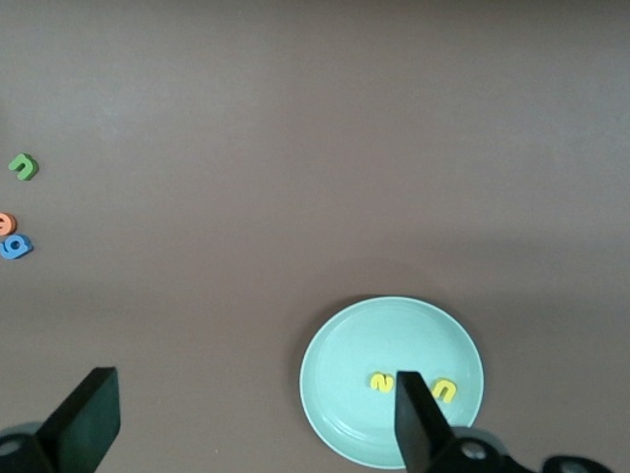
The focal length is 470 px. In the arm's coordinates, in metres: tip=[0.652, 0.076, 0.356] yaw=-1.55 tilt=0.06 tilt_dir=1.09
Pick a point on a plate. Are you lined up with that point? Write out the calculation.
Plate: pixel (384, 336)
Spot straight below the gripper: (298, 236)
Offset right in the image ~ 0.095 m
Offset up in the image ~ -0.112 m
Image right, in the arm's axes = (cos(yaw), sin(yaw)) = (cos(-1.55), sin(-1.55)) = (0.021, -1.000)
Image up, in the arm's axes = (-sin(yaw), cos(yaw)) = (1.000, 0.021)
Move = offset right * image right + offset up * image up = 0.095 * (0.021, -1.000) + (-0.112) * (1.000, 0.021) = (-0.110, -0.097) m
Goal = tip + move = (0.652, 0.076) + (-0.110, -0.097) = (0.542, -0.021) m
Length of the move = sqrt((-0.110)**2 + (-0.097)**2) = 0.147 m
Lined up (within 0.02 m)? 0.147 >= 0.02, so no
